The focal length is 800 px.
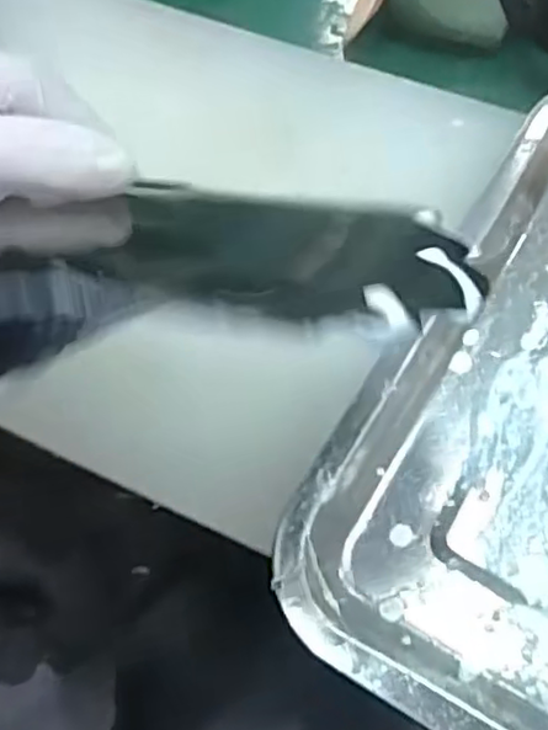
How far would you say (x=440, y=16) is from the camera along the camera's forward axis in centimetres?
44.7

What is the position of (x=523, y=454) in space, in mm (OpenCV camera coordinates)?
(102, 36, 314)

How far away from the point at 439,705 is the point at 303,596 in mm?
59

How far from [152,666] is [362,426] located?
21.4cm

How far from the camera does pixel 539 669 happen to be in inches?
11.28

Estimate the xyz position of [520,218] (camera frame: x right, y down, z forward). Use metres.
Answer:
(0.115, -0.068, 0.351)

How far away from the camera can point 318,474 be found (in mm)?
311

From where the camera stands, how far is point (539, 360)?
0.329 metres

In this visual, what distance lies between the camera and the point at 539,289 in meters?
0.345

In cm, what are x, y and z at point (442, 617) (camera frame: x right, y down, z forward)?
(6.5, 9.3, 30.0)

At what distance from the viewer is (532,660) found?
28.8 centimetres

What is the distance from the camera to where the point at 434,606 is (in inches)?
11.91

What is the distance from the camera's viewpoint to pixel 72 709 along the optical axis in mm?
379

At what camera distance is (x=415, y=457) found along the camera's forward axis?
327 millimetres

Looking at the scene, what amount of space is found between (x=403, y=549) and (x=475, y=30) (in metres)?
0.311
